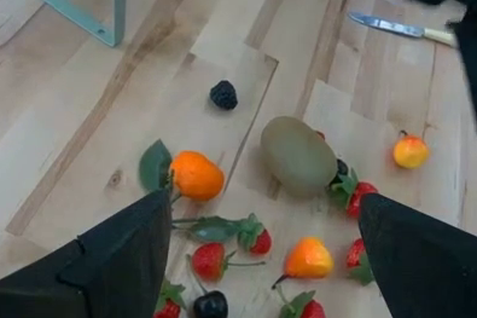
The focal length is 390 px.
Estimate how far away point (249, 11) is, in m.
0.44
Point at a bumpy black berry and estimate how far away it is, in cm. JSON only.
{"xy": [224, 92], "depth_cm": 35.7}
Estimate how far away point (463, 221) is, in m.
0.38
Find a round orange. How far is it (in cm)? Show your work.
Location: (197, 173)
Edge pixels: (175, 156), (214, 195)
Span in the image = √((214 - 175)² + (195 - 156)²) = 55 px
Actual span ≈ 4.1 cm
Distance from the camera = focal length × actual span / span in the image = 390 × 4.1 / 55 = 29.1 cm
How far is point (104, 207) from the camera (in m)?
0.29
